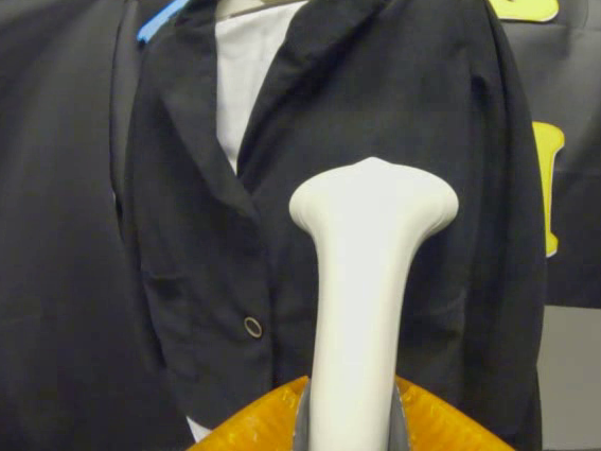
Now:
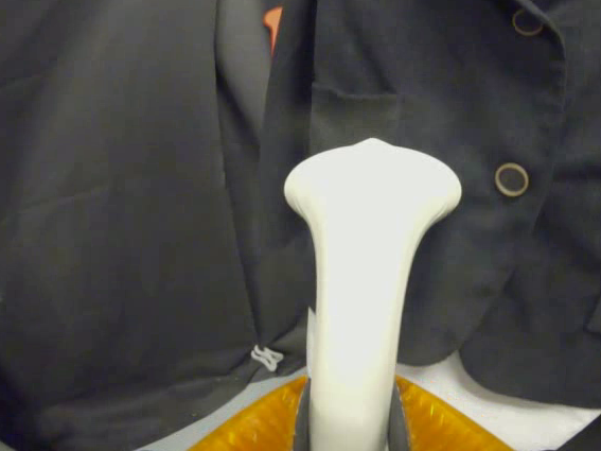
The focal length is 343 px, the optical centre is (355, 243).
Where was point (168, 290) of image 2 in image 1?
[106, 398]
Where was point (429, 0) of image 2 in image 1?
[182, 202]
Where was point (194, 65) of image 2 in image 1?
[96, 200]
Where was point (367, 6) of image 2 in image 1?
[153, 208]
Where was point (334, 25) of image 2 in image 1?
[141, 221]
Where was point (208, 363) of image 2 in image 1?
out of view
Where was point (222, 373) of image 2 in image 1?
out of view
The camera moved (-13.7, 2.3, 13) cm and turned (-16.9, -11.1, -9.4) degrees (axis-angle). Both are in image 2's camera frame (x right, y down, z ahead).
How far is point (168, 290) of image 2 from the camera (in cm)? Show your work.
In image 1: (106, 398)
Lens distortion: too large to triangulate
Depth ≈ 87.5 cm
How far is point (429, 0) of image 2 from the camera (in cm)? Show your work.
In image 1: (182, 202)
Lens distortion: too large to triangulate
Depth ≈ 15.7 cm
